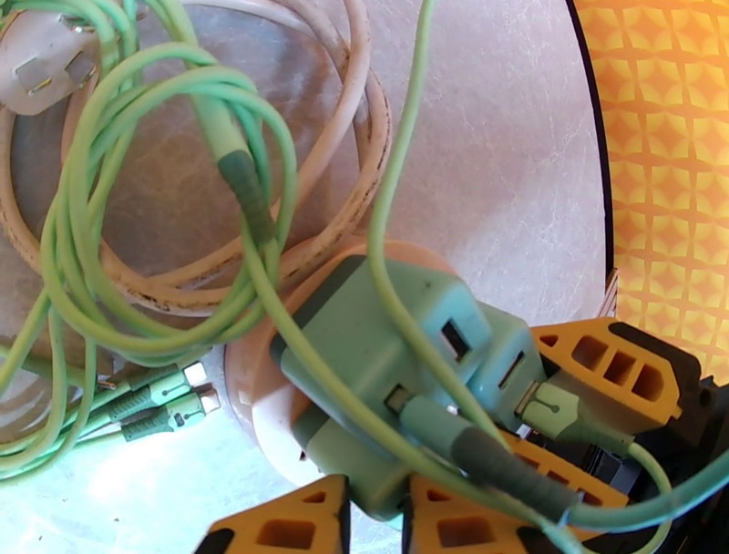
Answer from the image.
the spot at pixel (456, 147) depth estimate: 0.17 m
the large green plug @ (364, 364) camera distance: 0.09 m
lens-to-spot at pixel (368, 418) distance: 0.08 m
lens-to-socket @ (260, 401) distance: 0.11 m
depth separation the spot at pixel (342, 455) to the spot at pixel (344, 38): 0.03 m
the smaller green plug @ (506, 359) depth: 0.10 m
